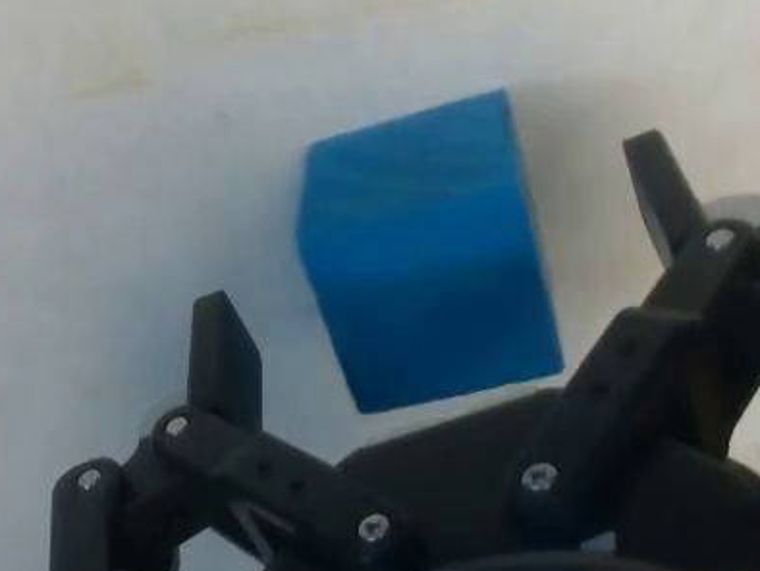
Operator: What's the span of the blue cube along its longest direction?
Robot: The object referred to as the blue cube is roughly 6.8 cm long.
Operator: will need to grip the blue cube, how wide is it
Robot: A grasp on the blue cube requires a jaw opening of about 4.8 cm.
